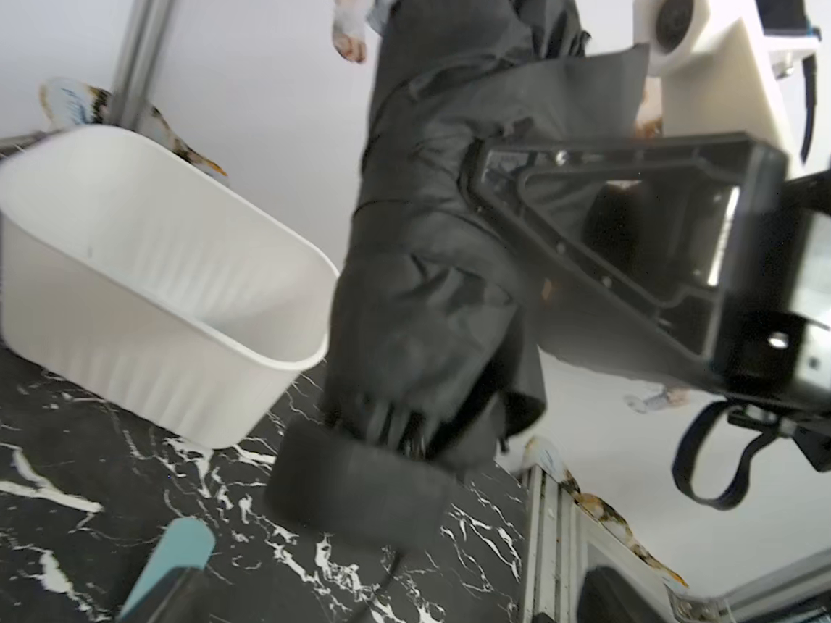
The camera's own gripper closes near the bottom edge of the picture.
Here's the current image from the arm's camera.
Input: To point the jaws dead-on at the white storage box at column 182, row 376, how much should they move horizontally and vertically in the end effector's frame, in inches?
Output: left by 6 in, then down by 4 in
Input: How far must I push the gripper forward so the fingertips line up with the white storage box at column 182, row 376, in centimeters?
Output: 23 cm
